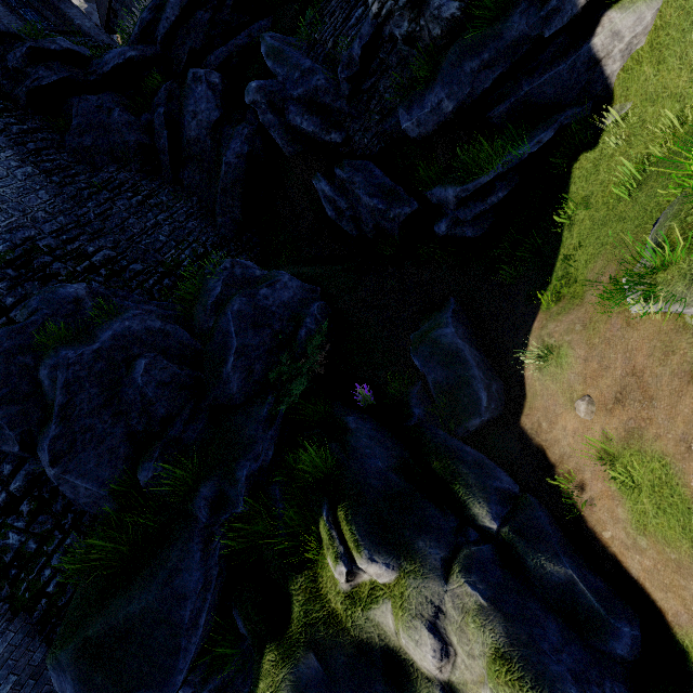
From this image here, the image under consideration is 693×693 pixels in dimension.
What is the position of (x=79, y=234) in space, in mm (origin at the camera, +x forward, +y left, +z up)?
(11891, 9159, 3846)

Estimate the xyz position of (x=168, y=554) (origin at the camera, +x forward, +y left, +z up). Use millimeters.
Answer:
(5914, 3040, -3558)

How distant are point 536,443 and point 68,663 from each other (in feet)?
27.8

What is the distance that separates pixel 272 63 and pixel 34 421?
1352cm

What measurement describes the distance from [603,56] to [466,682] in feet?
32.1

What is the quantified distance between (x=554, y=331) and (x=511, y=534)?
11.0 feet

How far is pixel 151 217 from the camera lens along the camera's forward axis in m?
13.9

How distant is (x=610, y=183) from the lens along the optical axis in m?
6.14

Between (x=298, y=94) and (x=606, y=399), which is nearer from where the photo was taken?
(x=606, y=399)

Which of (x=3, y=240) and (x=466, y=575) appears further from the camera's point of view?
(x=3, y=240)

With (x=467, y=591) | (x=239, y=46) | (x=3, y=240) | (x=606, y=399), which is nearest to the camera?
(x=467, y=591)

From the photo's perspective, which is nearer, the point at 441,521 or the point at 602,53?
the point at 441,521

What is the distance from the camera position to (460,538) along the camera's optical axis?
200 inches

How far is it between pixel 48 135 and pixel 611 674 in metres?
20.8

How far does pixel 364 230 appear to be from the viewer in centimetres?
1237

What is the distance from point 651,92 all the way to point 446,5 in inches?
178

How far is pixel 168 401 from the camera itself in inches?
308

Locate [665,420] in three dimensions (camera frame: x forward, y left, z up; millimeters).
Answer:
(4016, -3696, -860)

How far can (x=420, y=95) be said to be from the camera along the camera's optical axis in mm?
8555

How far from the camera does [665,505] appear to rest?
160 inches

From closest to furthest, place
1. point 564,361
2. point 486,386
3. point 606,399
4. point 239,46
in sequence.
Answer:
point 606,399, point 564,361, point 486,386, point 239,46

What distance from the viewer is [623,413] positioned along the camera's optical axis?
464 cm

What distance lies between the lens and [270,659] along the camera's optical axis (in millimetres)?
4652
